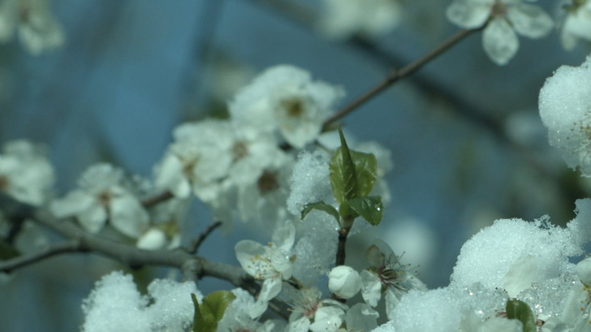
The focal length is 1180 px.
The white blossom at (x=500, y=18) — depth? I'd say 32.3 centimeters.
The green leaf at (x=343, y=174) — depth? I'd say 24.0 centimeters.
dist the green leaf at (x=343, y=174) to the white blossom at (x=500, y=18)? Around 10.4 centimeters, point to point.
